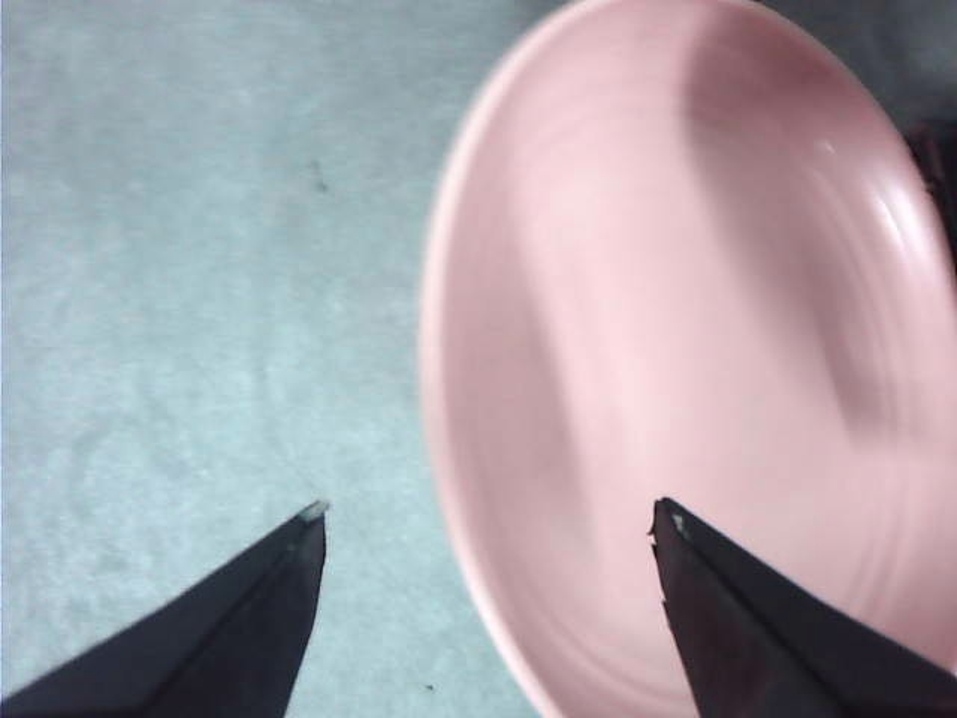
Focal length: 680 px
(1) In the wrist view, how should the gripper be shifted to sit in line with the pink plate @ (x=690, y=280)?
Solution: That's 2.7in to the right and 0.6in up.
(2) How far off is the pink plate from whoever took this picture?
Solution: It's about 9.3in away.
